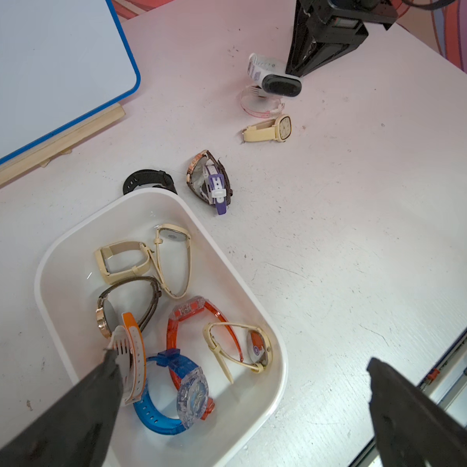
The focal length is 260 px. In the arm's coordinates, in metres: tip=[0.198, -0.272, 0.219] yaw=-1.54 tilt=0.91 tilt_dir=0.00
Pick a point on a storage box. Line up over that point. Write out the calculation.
Storage box: pixel (44, 283)
Spot straight below the gripper: (234, 366)
Offset right in the picture ≈ -0.185 m
Offset up in the picture ≈ 0.068 m
Picture right, in the arm's axes = (cos(yaw), sin(yaw)) = (cos(-1.54), sin(-1.54)) = (0.031, -1.000)
Picture up, in the arm's axes = (-sin(yaw), cos(yaw)) = (1.000, 0.031)
Move = offset right × picture right + offset up × picture up = -0.185 × (0.031, -1.000) + 0.068 × (1.000, 0.031) = (0.062, 0.187) m
Target = tip + move = (0.198, -0.272) + (0.062, 0.187) = (0.260, -0.085) m
Length of the move = √(0.062² + 0.187²) = 0.197 m
Lined up before the move (within 0.02 m)? 0.197 ≥ 0.02, so no
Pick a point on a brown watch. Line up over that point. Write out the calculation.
Brown watch: pixel (227, 180)
Spot straight below the gripper: (234, 366)
Offset right in the picture ≈ -0.012 m
Offset up in the picture ≈ 0.206 m
Picture right, in the arm's axes = (cos(yaw), sin(yaw)) = (cos(-1.54), sin(-1.54)) = (0.031, -1.000)
Picture up, in the arm's axes = (-sin(yaw), cos(yaw)) = (1.000, 0.031)
Move = offset right × picture right + offset up × picture up = -0.012 × (0.031, -1.000) + 0.206 × (1.000, 0.031) = (0.206, 0.018) m
Target = tip + move = (0.198, -0.272) + (0.206, 0.018) = (0.404, -0.254) m
Length of the move = √(0.206² + 0.018²) = 0.207 m
Lined up before the move (within 0.02 m)? 0.207 ≥ 0.02, so no
